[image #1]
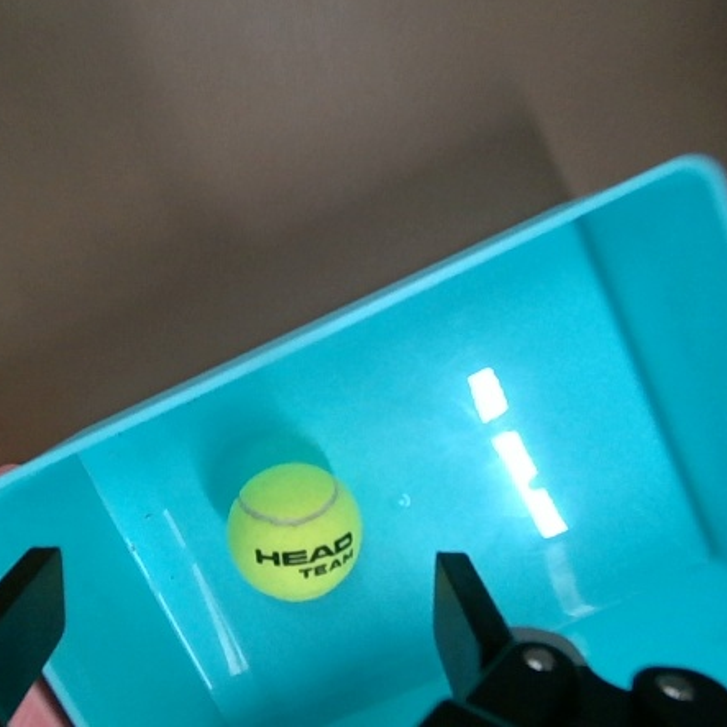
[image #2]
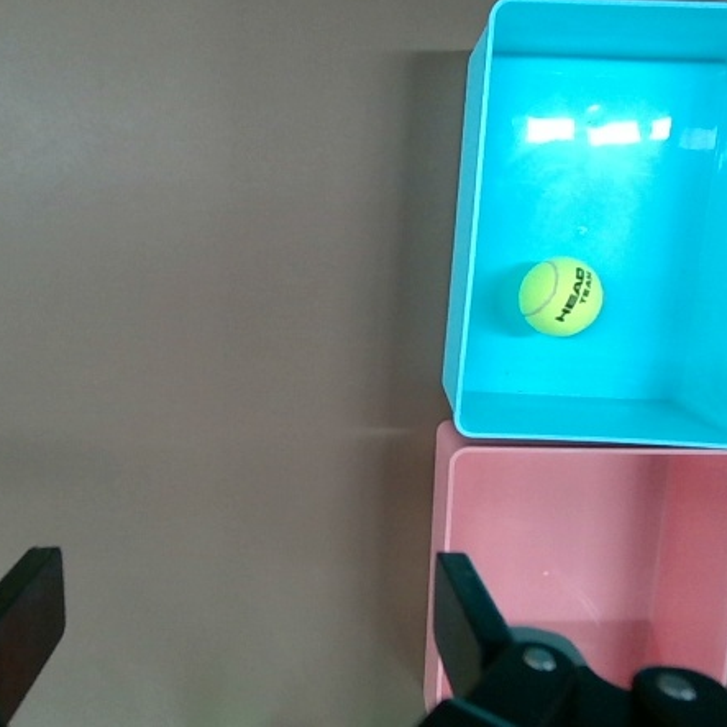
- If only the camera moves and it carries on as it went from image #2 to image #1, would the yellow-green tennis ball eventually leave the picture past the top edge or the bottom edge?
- the bottom edge
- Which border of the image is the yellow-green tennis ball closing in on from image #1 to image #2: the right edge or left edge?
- right edge
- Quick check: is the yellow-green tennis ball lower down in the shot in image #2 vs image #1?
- no
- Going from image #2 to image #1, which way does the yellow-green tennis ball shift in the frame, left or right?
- left
